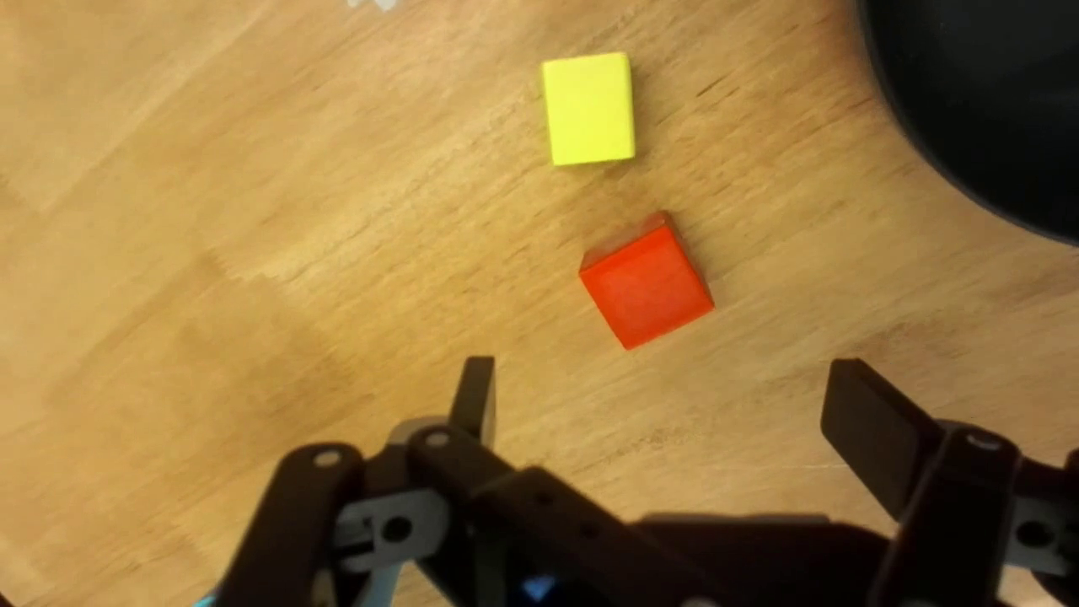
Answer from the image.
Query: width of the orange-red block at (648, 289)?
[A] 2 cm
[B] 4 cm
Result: [B] 4 cm
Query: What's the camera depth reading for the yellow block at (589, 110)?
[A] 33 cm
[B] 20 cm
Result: [B] 20 cm
